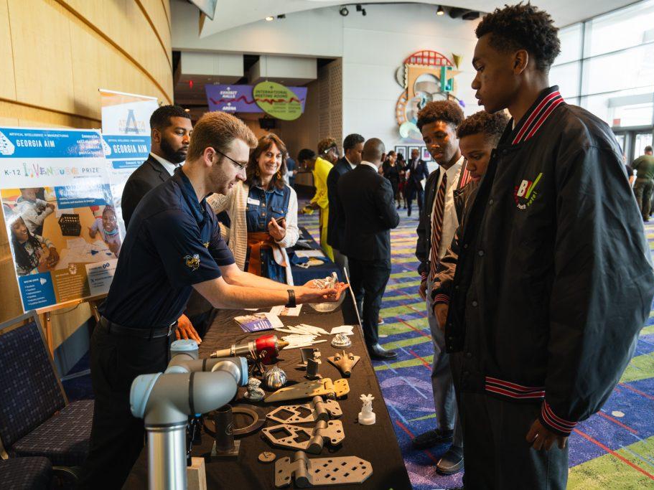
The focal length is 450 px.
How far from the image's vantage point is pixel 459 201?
2140 mm

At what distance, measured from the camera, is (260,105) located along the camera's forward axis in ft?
40.3

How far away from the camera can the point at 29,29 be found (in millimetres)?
2394

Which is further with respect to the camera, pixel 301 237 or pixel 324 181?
pixel 301 237

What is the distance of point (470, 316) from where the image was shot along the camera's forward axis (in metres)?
1.28

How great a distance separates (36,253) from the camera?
2.41 meters

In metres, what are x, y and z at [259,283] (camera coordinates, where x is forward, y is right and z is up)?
(2.11, -0.32, -0.18)

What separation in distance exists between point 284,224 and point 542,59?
2.16 metres

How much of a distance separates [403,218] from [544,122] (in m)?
11.0

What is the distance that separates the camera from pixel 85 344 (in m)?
3.92

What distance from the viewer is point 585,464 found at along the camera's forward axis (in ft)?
7.53

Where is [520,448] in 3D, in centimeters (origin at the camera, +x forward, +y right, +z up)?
(116, 50, -53)

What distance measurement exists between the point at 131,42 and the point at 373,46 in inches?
413

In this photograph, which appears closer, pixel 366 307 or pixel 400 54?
pixel 366 307

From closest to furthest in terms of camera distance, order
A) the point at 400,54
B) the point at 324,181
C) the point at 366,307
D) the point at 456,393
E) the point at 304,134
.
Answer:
the point at 456,393 → the point at 366,307 → the point at 324,181 → the point at 400,54 → the point at 304,134

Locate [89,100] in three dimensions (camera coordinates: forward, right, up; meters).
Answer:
(3.49, -1.86, 1.13)

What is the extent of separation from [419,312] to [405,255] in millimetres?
2830

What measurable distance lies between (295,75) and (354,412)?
537 inches

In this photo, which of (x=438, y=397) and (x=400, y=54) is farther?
(x=400, y=54)

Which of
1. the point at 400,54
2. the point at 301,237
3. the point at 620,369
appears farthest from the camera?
the point at 400,54

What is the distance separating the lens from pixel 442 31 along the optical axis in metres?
14.3

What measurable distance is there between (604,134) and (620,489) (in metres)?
1.91

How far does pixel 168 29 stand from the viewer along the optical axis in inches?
366
